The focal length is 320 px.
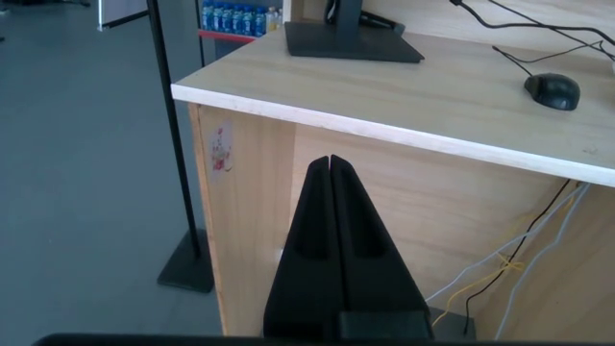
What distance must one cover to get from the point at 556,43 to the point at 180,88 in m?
0.76

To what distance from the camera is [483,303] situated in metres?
1.11

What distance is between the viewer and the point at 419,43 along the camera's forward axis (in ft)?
1.98

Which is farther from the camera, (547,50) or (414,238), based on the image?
(414,238)

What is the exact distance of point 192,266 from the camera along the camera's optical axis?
118.4 centimetres

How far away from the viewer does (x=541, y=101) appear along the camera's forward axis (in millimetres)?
406

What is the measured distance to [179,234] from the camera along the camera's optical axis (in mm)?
1329

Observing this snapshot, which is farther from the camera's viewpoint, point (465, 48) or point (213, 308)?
point (213, 308)

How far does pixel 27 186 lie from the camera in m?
1.48

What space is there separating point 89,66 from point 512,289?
10.064 feet

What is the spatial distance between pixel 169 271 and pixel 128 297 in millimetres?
165

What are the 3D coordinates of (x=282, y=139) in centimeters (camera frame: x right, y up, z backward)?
(-5.3, 10.3, -78.3)

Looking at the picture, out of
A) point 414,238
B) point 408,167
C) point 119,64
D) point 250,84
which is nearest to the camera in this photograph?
point 250,84

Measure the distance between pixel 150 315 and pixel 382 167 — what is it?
36.99 inches

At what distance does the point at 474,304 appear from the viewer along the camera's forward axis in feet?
3.68

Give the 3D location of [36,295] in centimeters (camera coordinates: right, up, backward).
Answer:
(-96.4, -41.4, -110.9)

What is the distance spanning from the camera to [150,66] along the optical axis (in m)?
2.47
